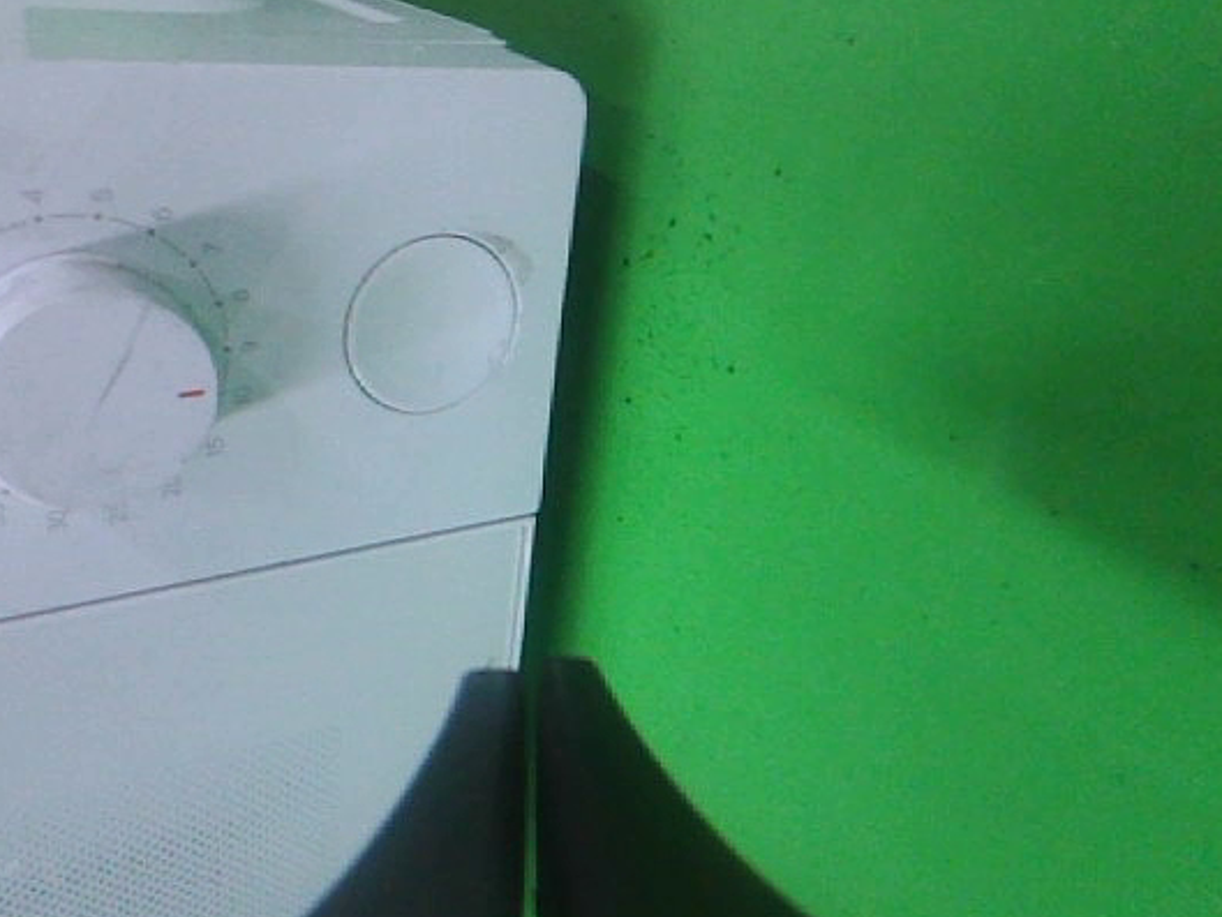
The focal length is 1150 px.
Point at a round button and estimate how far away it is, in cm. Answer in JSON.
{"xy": [430, 324], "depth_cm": 21.4}
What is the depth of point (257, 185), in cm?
19.0
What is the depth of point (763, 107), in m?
0.193
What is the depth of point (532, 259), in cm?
21.9
